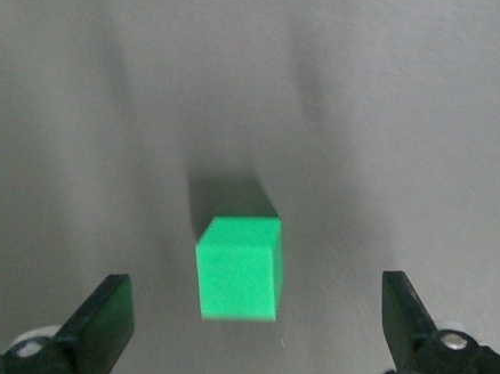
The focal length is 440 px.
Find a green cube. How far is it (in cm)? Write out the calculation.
Pixel: (239, 250)
Endpoints: (239, 218), (239, 318)
Size in the image = 318 − 218 = 100 px
Actual size ≈ 4.8 cm
Distance = focal length × actual size / size in the image = 440 × 4.8 / 100 = 21.1 cm
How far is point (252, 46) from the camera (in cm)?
21.2
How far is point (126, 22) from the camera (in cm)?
21.5
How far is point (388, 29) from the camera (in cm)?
20.6
